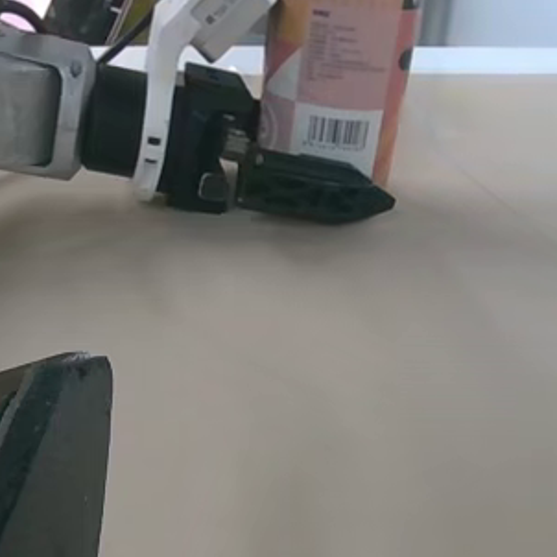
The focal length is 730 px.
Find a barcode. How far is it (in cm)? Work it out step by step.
Location: (329, 131)
Opposite edges: (308, 130), (368, 136)
Span in the image = √((368 − 308)² + (136 − 130)²) = 60 px
Physical span ≈ 2.9 cm
Depth = focal length × physical span ÷ span in the image = 730 × 2.9 ÷ 60 = 35.3 cm
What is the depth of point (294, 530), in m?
0.186
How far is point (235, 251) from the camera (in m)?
0.312
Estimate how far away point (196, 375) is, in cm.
23.9
